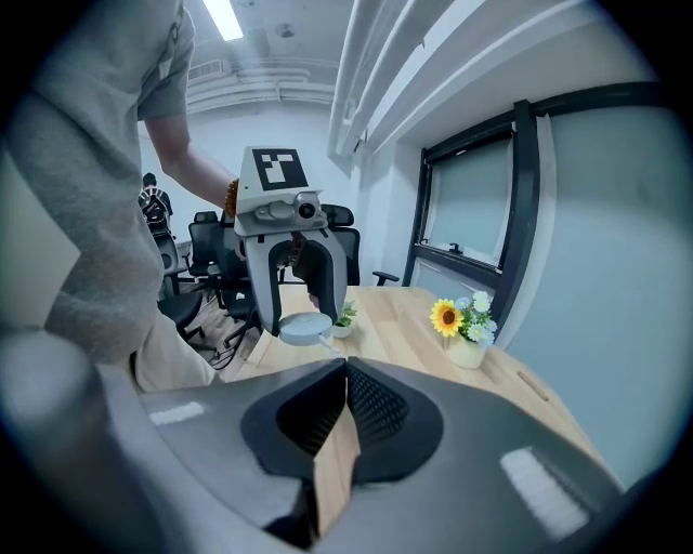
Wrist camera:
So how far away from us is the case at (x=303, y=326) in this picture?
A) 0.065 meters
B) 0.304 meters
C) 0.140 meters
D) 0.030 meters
C
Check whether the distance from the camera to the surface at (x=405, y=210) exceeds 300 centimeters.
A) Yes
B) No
B
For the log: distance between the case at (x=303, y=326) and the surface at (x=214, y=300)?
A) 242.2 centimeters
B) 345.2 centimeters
A
